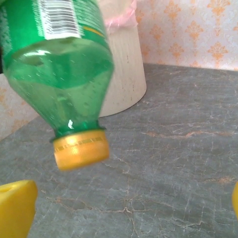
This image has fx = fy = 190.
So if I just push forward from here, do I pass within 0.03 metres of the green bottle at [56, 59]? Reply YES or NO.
NO
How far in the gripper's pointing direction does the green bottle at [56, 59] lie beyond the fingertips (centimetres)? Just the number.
3.2
